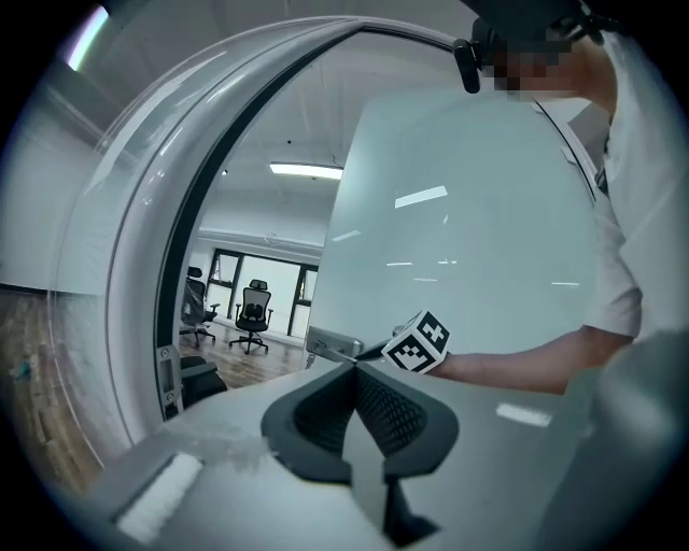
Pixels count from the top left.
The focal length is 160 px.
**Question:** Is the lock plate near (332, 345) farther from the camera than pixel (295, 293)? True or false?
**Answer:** false

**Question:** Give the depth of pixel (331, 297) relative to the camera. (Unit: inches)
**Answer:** ~18.3 in

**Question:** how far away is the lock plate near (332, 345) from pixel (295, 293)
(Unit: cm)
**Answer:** ~305.1 cm

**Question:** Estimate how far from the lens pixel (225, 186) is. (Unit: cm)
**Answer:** ~291.7 cm

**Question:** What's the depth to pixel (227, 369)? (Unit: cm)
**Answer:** ~147.7 cm

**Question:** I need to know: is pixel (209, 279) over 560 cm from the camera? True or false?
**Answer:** false

